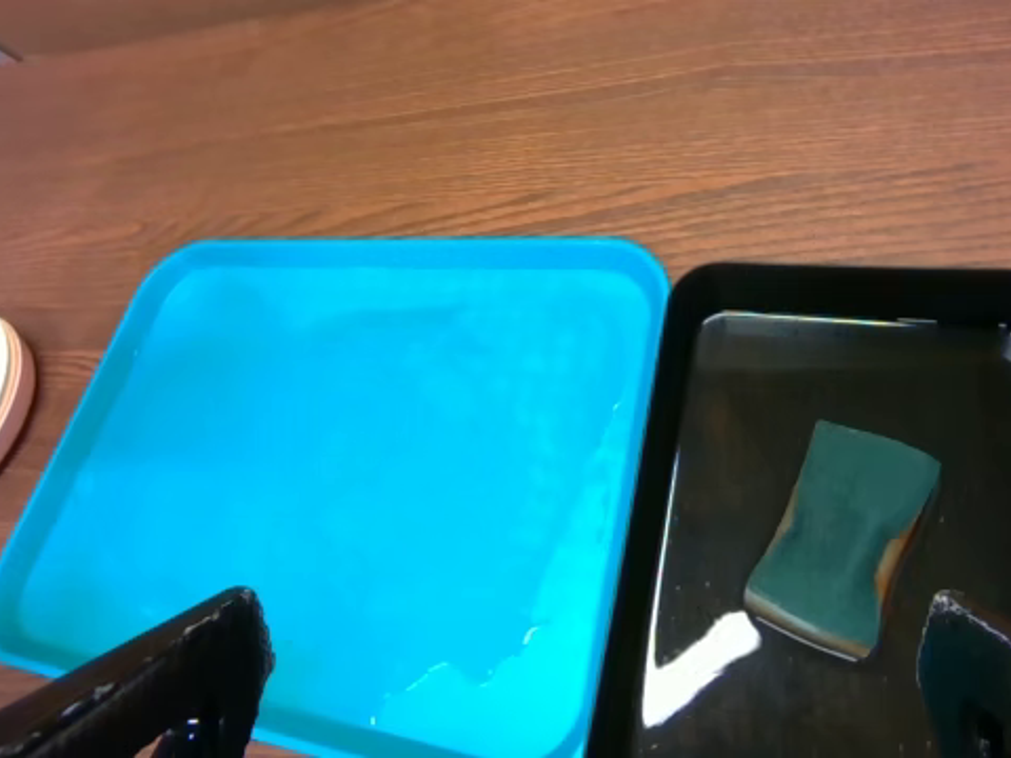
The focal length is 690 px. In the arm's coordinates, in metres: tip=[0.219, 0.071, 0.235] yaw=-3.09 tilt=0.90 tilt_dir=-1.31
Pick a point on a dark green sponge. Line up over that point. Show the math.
Dark green sponge: pixel (839, 535)
Where the gripper would land: (726, 678)
Error right in the image ≈ 0.054 m
Error up in the image ≈ 0.056 m
Image right, in the arm's axes = (cos(yaw), sin(yaw)) = (cos(-3.09), sin(-3.09)) = (-0.999, -0.052)
Image up, in the arm's axes = (-sin(yaw), cos(yaw)) = (0.052, -0.999)
Move = error right · image right + error up · image up = 0.054 · (-0.999, -0.052) + 0.056 · (0.052, -0.999) = (-0.051, -0.059) m
New position = tip + move = (0.219, 0.071) + (-0.051, -0.059) = (0.168, 0.012) m
Distance to move = √((-0.051)² + (-0.059)²) = 0.078 m
Already lined up (within 0.02 m)? 0.078 ≥ 0.02, so no
